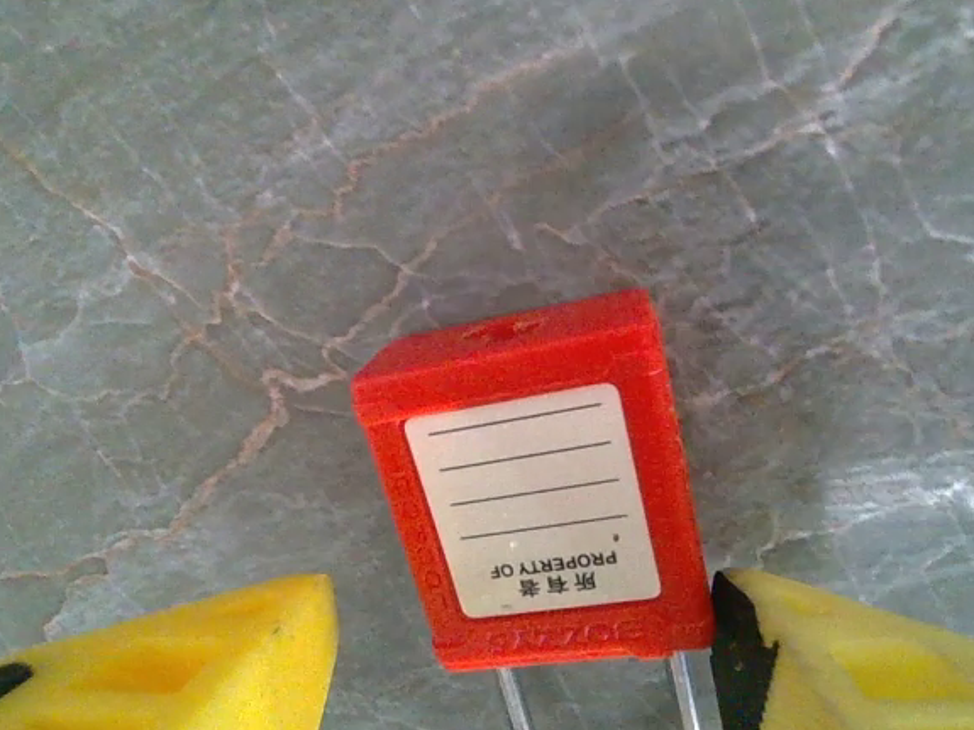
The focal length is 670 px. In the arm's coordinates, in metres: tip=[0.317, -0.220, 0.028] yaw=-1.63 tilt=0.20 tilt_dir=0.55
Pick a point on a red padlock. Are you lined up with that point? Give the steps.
Red padlock: pixel (536, 502)
Going straight down, the gripper lands at: (513, 605)
Offset right in the image ≈ 0.004 m
Offset up in the image ≈ 0.020 m
Image right, in the arm's axes = (cos(yaw), sin(yaw)) = (cos(-1.63), sin(-1.63)) = (-0.059, -0.998)
Image up, in the arm's axes = (-sin(yaw), cos(yaw)) = (0.998, -0.059)
Move = offset right · image right + offset up · image up = 0.004 · (-0.059, -0.998) + 0.020 · (0.998, -0.059) = (0.020, -0.005) m
New position = tip + move = (0.317, -0.220) + (0.020, -0.005) = (0.337, -0.225) m
Length of the move = √(0.020² + (-0.005)²) = 0.021 m
Lined up (within 0.02 m)? 0.021 ≥ 0.02, so no
